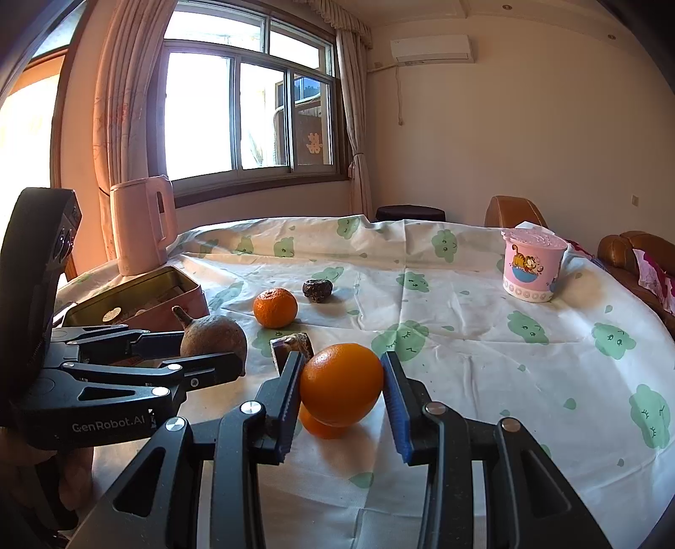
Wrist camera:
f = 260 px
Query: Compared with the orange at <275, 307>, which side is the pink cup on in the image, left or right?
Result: right
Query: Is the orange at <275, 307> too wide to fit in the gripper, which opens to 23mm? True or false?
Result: true
